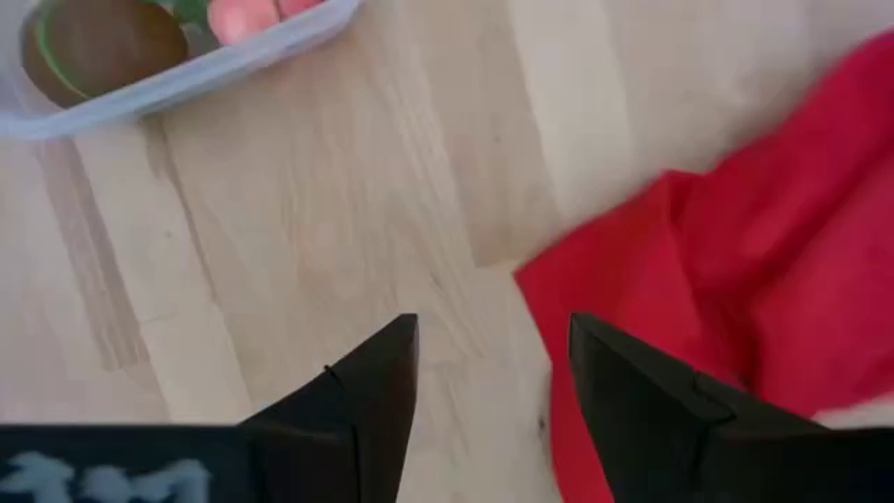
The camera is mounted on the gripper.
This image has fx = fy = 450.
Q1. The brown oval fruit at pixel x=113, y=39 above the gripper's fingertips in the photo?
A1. yes

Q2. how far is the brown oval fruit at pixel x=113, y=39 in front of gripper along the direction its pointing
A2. 104 millimetres

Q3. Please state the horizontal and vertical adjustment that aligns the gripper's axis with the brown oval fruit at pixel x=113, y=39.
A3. left 146 millimetres, up 73 millimetres

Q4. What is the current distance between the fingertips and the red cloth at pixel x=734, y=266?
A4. 158 millimetres

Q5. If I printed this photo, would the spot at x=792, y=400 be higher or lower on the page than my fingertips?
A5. lower

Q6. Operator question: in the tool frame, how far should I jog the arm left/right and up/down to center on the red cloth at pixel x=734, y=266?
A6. right 122 millimetres, down 23 millimetres

